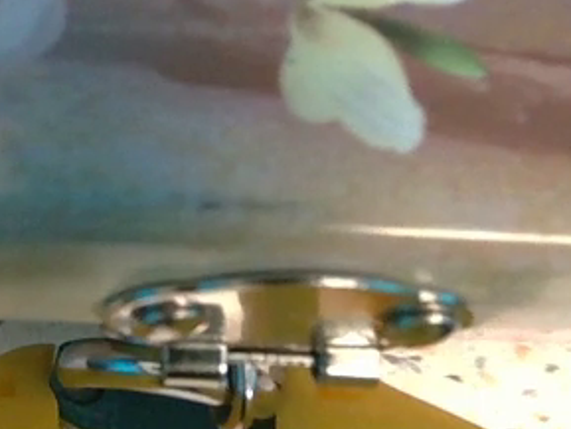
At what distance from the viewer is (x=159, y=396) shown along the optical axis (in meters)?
0.088

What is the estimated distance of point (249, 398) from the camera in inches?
3.36

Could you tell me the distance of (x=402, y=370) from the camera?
140mm

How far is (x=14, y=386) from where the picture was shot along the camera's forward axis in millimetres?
80
